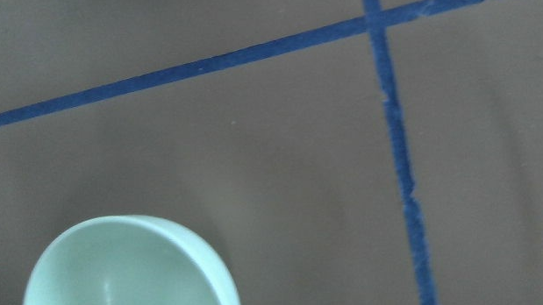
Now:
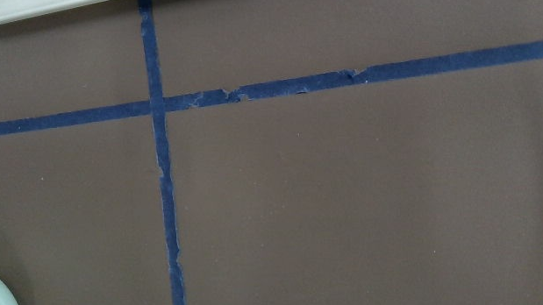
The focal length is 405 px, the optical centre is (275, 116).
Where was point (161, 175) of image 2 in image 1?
[386, 100]
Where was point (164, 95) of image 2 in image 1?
[383, 7]
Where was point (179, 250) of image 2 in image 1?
[414, 182]
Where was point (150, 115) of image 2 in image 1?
[366, 33]
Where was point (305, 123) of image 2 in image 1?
out of view
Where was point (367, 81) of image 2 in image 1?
out of view
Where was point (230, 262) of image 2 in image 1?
[483, 190]
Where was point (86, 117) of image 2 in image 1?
[284, 46]
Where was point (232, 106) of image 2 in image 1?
[472, 9]
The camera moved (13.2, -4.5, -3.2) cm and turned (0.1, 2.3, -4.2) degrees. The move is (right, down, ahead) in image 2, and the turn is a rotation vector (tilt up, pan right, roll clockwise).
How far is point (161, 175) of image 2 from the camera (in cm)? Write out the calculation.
In image 1: (386, 100)
Lens distortion: small
Without the rotation = (386, 100) rotated by (-0.1, -2.3, 4.2) degrees = (370, 108)
Disparity in x = 370 - 161 = 209 px
Pixels from centre = 370 - 275 = 95 px
Depth = (focal length * move right - pixels from centre * move ahead) / disparity = (405 * 13.2 - 95 * (-3.2)) / 209 = (5346 - (-304)) / 209 = 5650 / 209 = 27.0 cm
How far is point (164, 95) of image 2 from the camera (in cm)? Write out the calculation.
In image 1: (383, 7)
Lens distortion: small
Without the rotation = (383, 7) rotated by (-0.1, -2.3, 4.2) degrees = (373, 16)
Disparity in x = 373 - 164 = 209 px
Pixels from centre = 373 - 275 = 98 px
Depth = (focal length * move right - pixels from centre * move ahead) / disparity = (405 * 13.2 - 98 * (-3.2)) / 209 = (5346 - (-313.6)) / 209 = 5659.6 / 209 = 27.1 cm
